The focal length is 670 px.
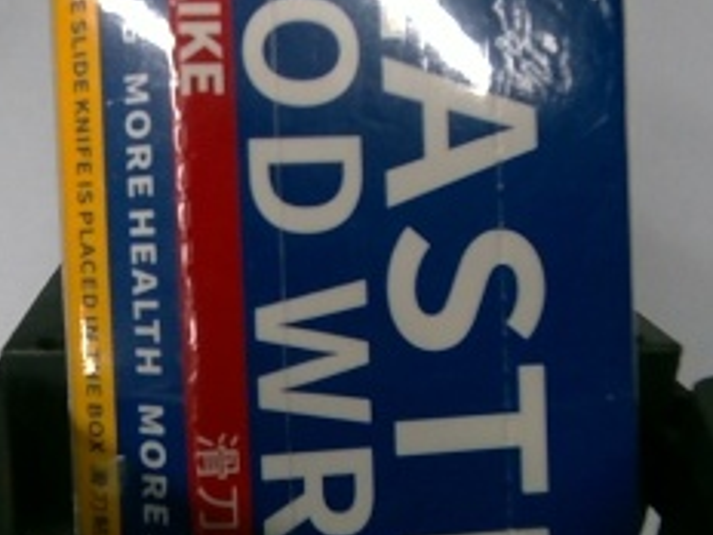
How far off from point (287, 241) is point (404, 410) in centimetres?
2.0

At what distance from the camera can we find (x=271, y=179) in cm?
6.2

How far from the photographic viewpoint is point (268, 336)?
0.064 metres

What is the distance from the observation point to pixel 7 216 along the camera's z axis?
0.692 feet

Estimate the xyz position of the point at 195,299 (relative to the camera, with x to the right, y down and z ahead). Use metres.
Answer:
(-0.015, 0.003, 0.062)

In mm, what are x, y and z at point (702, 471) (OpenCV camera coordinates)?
(32, 19, 70)

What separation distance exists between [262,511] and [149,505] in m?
0.011

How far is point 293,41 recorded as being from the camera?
2.36 inches

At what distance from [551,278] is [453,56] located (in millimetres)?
23

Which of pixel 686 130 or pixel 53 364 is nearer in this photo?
pixel 53 364

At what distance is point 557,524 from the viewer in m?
0.070

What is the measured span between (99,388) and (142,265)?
1.3 centimetres

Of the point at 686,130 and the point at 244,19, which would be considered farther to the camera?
the point at 686,130

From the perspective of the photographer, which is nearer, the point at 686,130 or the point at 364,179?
the point at 364,179

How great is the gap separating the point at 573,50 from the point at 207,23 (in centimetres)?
3.4

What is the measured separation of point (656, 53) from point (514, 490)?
189 mm

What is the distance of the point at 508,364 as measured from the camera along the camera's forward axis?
2.69 inches

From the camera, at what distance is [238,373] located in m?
0.064

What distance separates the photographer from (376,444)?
67 mm

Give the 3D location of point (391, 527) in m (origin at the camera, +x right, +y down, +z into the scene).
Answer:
(0.003, 0.025, 0.067)

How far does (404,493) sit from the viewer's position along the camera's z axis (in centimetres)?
6.7
